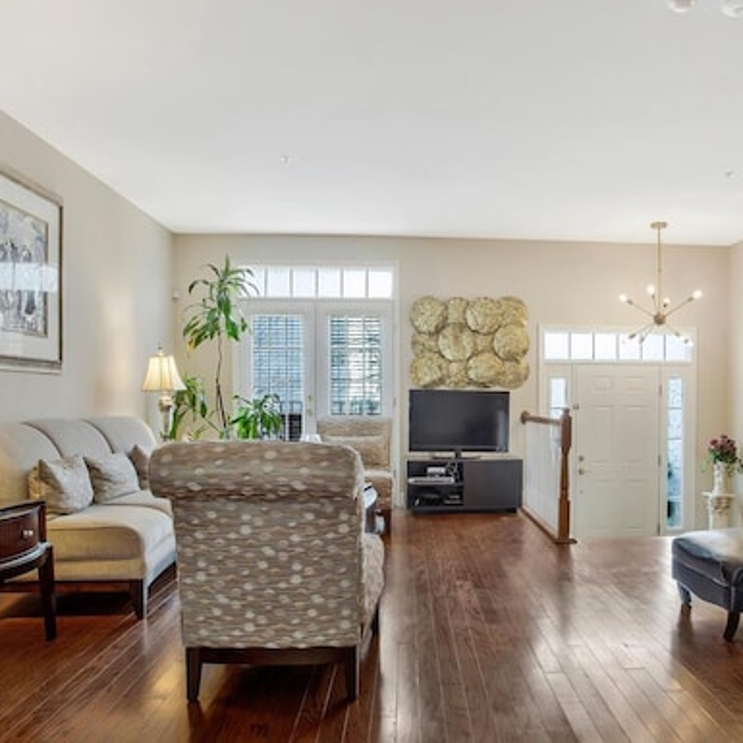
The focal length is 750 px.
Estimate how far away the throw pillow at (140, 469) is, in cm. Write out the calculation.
Opposite edges: (132, 446), (148, 486)
Real span ≈ 30.5 cm
Span in the image = sqrt((148 - 132)^2 + (486 - 446)^2) = 43 px
Depth = focal length * real span / span in the image = 750 * 30.5 / 43 = 532.0 cm
